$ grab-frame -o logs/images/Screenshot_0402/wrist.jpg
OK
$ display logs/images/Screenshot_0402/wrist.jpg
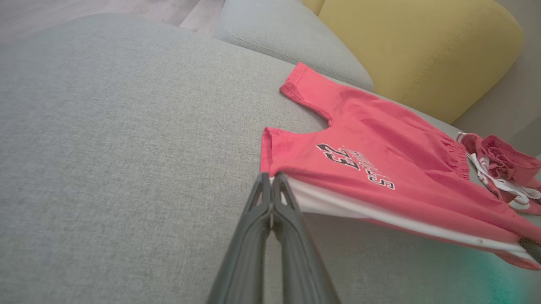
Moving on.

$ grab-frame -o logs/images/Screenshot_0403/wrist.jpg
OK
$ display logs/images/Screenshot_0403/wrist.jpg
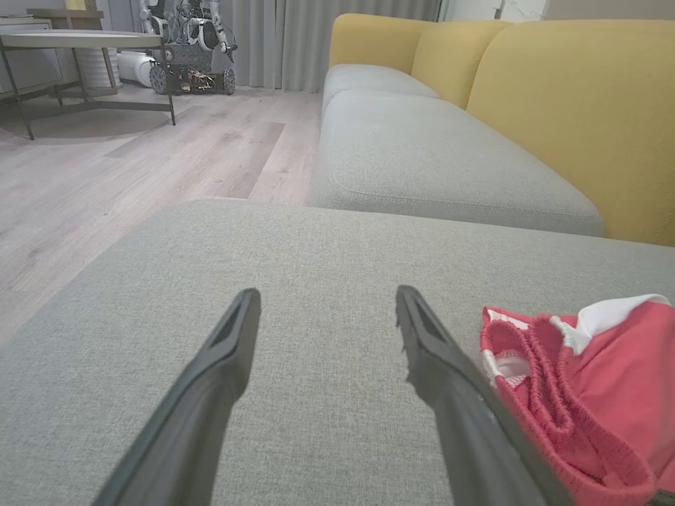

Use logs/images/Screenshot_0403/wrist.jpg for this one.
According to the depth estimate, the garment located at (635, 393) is 7.6 in from the camera.
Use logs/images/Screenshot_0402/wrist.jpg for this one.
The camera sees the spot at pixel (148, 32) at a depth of 12.5 in.
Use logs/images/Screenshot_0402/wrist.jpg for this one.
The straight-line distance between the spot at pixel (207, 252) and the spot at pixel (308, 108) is 9.1 in.
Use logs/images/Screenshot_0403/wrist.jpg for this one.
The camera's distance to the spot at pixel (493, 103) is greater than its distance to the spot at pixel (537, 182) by 22.5 in.
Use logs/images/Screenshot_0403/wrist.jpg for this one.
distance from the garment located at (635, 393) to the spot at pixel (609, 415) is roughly 0.9 in
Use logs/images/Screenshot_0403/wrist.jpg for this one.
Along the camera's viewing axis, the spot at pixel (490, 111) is 50.7 in out.
